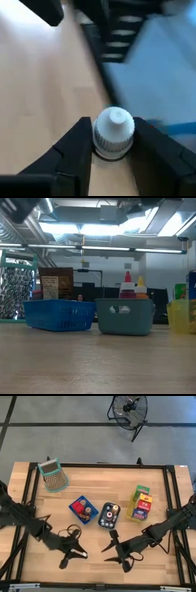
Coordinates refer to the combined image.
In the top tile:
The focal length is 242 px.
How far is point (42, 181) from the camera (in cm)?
3.5
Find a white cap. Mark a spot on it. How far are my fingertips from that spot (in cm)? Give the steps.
Where the fingertips would meet: at (109, 128), depth ~ 11.0 cm
White cap: at (112, 130), depth ~ 8.6 cm
Ahead = object depth - fingertip depth = 8.6 - 11.0 = -2.4 cm
Right of the fingertips ~ -0.1 cm
Down from the fingertips ~ -0.3 cm
Straight-line distance = sqrt(ahead**2 + right**2 + down**2) = sqrt((-2.4)**2 + (-0.1)**2 + (-0.3)**2) = 2.4 cm
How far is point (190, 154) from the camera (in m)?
0.071
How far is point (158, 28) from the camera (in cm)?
267.2
